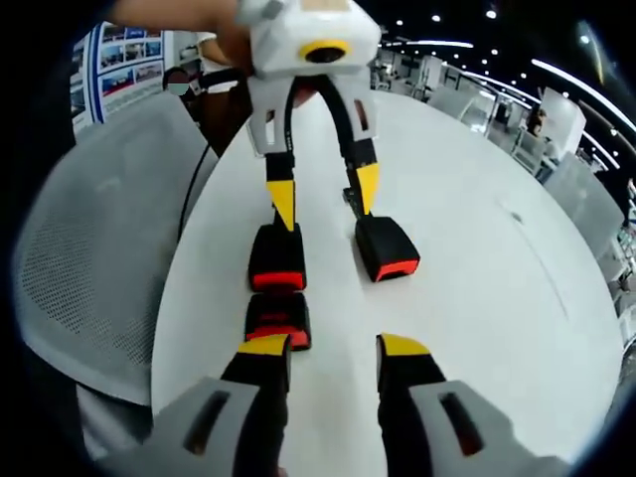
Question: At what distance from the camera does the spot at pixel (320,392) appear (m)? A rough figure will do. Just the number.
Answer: 0.13

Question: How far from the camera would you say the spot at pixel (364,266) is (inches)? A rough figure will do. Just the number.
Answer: 9

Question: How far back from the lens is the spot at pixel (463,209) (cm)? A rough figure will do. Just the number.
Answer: 30

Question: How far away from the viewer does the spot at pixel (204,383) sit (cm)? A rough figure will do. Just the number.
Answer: 5

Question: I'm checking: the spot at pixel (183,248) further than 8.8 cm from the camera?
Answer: Yes.

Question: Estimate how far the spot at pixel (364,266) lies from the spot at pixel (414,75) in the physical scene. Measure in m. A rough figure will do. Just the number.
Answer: 6.13

